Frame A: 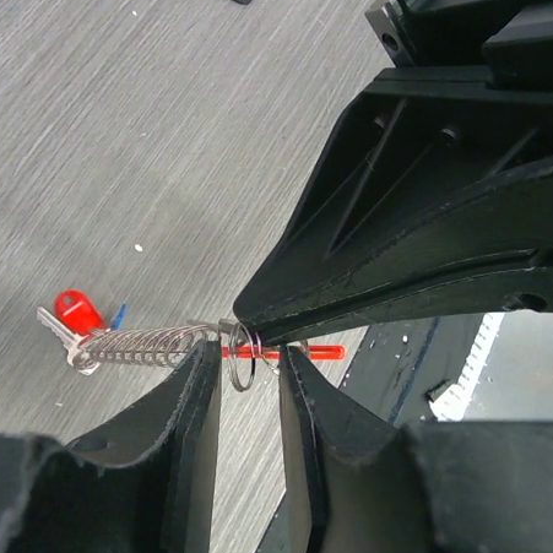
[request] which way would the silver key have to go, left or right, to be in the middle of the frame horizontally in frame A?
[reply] Right
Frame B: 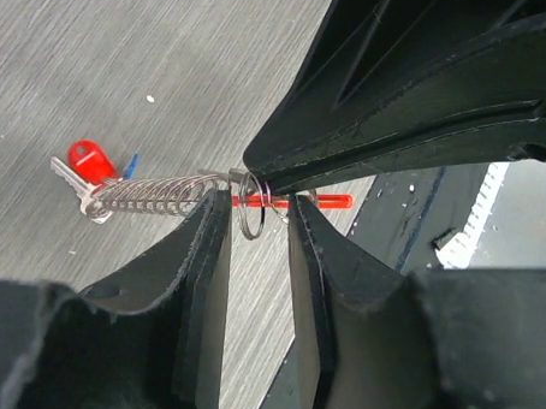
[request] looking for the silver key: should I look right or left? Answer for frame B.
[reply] Left
